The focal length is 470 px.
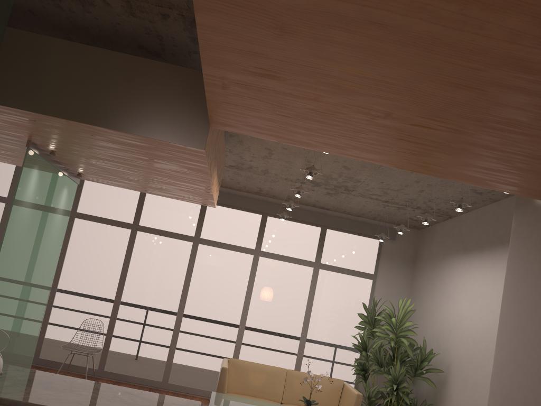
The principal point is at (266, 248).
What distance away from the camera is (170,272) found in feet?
24.9

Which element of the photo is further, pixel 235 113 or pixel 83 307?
pixel 83 307

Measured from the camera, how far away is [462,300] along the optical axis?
19.7ft

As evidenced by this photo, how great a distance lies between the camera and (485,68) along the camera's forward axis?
1.99 metres

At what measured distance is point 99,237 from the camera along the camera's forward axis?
7.56m

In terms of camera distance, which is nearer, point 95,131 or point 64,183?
point 95,131

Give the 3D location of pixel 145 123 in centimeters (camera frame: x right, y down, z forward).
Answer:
(-87, -89, 332)

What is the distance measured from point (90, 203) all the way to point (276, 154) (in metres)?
3.66

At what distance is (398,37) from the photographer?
6.22 ft

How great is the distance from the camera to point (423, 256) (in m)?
7.55

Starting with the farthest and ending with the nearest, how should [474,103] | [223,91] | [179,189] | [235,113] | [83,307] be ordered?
[83,307] > [179,189] > [235,113] > [223,91] > [474,103]

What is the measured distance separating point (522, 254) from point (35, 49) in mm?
3974

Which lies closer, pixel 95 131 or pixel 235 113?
pixel 235 113

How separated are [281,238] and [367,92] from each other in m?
5.42

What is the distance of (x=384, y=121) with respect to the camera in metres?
2.70

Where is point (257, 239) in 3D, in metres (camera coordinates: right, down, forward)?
(-0.17, -0.15, 7.74)

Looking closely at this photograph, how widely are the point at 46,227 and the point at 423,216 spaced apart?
163 inches

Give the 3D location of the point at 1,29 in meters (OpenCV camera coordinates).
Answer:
(-1.86, -1.54, 3.27)

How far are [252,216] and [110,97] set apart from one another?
4.57 meters

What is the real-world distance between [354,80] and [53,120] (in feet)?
7.39

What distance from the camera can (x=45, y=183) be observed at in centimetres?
453

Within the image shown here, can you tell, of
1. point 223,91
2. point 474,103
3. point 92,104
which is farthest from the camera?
point 92,104

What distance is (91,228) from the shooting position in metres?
7.57
